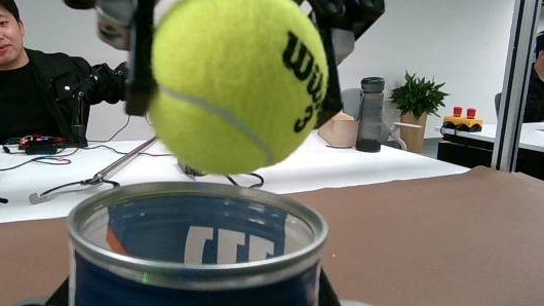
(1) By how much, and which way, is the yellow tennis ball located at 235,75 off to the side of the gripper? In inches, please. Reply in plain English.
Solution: 0.5 inches to the right or so.
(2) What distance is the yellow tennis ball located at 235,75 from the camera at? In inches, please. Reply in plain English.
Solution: I'd say 5.2 inches.
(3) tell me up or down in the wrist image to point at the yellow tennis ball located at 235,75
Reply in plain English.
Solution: I'd say up.
